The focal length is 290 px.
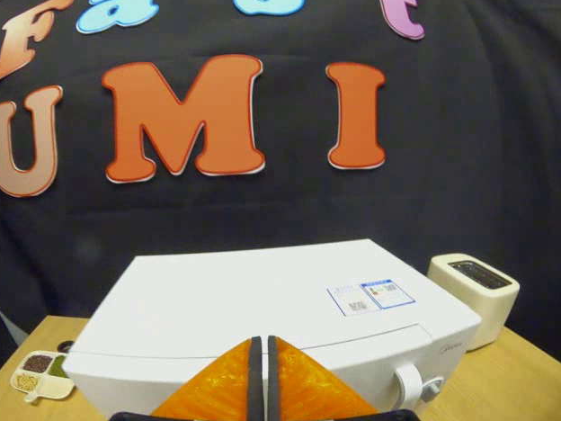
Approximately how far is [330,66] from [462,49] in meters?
0.545

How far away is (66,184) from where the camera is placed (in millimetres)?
562

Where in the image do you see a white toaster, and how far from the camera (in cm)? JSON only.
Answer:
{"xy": [476, 287], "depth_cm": 43.9}

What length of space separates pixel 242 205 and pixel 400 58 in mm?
638

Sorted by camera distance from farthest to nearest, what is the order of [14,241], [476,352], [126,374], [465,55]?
[465,55] > [14,241] > [476,352] > [126,374]

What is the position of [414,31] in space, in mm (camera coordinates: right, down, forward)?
(423, -623, 649)

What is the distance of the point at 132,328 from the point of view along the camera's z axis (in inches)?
9.16

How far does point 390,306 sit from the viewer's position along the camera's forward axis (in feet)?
0.899

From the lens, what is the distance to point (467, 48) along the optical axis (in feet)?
2.226

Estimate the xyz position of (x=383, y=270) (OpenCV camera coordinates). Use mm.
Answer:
(141, 91, 367)

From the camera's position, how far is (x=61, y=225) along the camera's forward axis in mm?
588

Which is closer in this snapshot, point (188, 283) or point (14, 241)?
point (188, 283)

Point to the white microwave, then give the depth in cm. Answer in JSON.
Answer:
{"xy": [242, 308], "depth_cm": 28.4}

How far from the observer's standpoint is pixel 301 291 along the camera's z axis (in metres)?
0.318

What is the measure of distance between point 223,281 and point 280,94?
0.481 metres

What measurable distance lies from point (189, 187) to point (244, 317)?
0.433 metres

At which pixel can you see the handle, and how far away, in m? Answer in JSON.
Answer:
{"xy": [408, 386], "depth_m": 0.191}

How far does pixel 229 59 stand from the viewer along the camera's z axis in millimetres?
561

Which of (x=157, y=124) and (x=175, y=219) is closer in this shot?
(x=157, y=124)

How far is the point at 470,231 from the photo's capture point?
801mm

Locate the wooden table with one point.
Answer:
[520,393]
